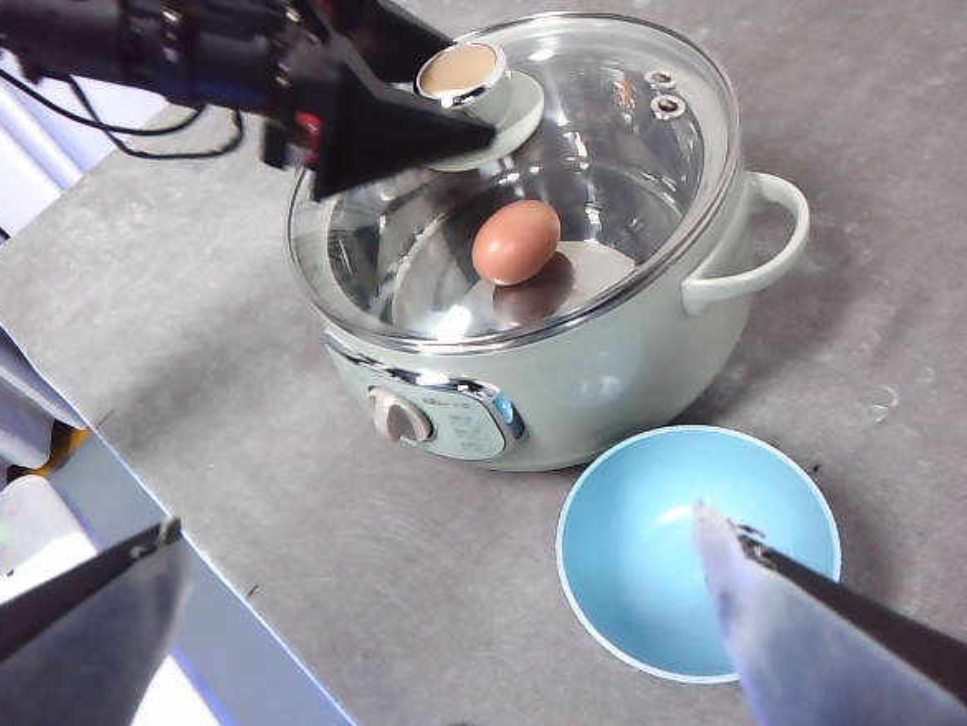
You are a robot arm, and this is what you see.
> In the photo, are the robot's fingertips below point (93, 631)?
no
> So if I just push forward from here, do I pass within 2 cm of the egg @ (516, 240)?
no
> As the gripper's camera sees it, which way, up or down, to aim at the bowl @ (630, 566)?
down
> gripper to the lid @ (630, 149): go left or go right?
right
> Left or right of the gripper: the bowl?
right
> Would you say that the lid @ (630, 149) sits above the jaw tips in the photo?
yes
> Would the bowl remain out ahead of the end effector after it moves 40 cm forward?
no
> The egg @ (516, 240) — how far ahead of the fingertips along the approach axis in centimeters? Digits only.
31.8
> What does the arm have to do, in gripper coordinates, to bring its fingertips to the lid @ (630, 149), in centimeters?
right: 10.4; up: 4.8; forward: 33.9
